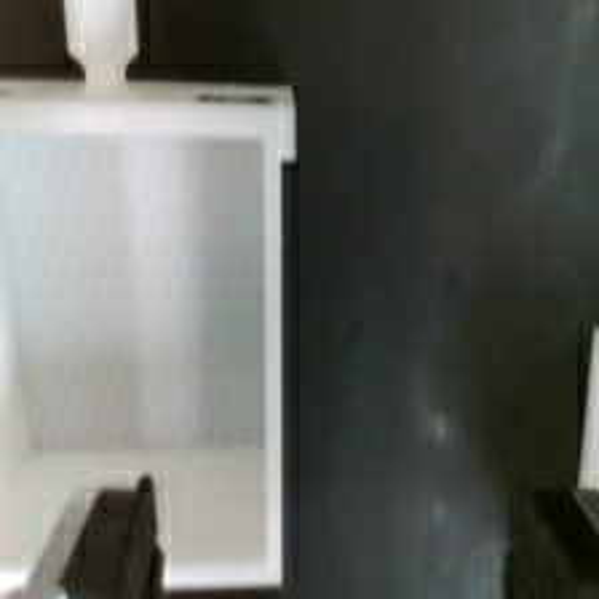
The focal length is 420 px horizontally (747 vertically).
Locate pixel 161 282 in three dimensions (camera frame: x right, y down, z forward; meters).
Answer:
(-0.054, -0.003, 0.161)

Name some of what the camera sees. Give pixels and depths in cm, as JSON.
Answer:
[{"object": "small knob", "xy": [100, 38], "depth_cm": 13.4}, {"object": "white tray", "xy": [148, 322], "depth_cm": 16.3}]

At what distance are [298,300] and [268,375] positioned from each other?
0.043 m

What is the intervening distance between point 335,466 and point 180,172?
0.092m

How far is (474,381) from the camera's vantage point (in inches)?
6.89

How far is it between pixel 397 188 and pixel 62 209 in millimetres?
123

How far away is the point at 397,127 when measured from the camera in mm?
155

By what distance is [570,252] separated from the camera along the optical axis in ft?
0.549

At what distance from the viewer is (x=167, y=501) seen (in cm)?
15.4

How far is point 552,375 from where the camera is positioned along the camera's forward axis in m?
0.176

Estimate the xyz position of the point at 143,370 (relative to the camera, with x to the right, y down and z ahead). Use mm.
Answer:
(-63, 17, 166)

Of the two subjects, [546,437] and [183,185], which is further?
[546,437]

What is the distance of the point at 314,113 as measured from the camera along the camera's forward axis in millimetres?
153

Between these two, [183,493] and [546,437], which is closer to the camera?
[183,493]

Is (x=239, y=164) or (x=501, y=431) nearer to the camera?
(x=239, y=164)

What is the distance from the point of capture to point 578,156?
161 millimetres

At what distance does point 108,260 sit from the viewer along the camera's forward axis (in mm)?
158

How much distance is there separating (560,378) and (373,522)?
8.5 centimetres
